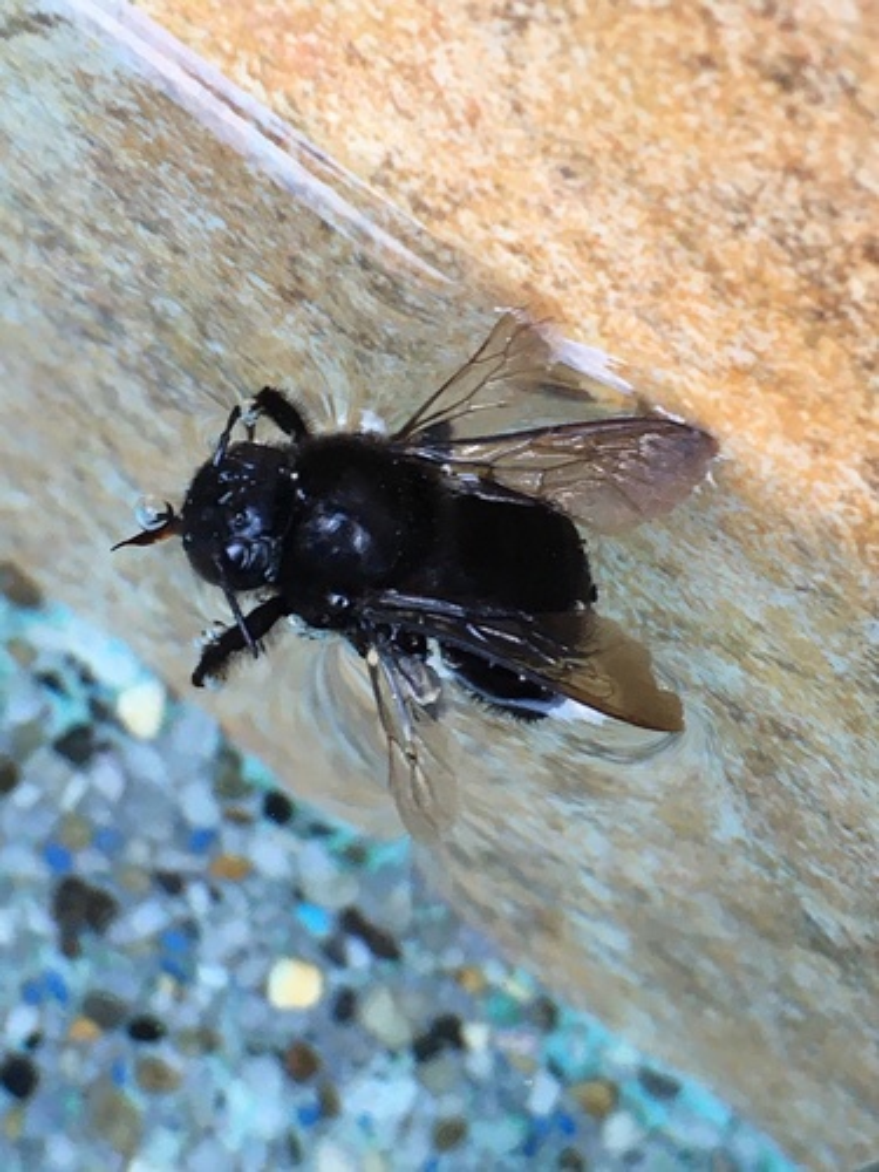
Question: What distance separates the black bee at (439, 552) from the camera? Tell me briefly.
Answer: It's about 10.9 cm away.

